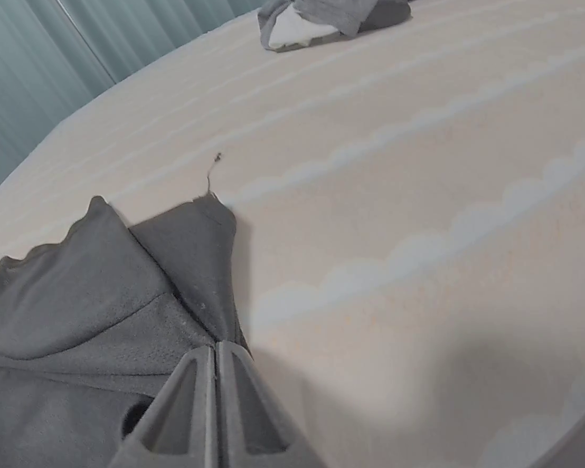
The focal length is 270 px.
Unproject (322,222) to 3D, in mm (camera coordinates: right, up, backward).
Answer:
(15, 5, -136)

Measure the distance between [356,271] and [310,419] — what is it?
57 mm

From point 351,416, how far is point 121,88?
3.505ft

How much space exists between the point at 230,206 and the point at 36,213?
0.331m

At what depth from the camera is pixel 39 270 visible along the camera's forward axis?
16.0cm

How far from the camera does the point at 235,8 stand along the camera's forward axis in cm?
115.1

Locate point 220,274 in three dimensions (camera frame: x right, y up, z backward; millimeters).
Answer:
(-31, -18, -119)

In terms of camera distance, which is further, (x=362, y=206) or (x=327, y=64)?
(x=327, y=64)

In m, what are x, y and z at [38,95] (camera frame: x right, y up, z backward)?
(-1.543, 0.876, -1.083)

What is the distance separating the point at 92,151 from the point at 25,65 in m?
1.605

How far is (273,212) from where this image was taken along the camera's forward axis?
0.149 metres

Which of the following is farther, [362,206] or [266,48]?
[266,48]

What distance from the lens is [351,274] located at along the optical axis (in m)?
0.115

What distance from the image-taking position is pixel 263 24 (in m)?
0.400

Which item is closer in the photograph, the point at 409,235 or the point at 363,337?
the point at 363,337

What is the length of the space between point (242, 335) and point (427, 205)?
0.098 meters

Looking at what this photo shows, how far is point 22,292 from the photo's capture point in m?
0.147

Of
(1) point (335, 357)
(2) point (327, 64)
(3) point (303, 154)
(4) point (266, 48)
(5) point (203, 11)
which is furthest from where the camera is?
(5) point (203, 11)

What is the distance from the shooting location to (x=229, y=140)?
0.708 ft

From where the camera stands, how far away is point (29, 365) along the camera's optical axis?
11.0cm

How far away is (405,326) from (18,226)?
46.4 centimetres

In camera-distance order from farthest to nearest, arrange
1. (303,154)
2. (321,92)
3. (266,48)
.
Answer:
(266,48)
(321,92)
(303,154)

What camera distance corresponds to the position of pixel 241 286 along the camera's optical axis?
0.404ft
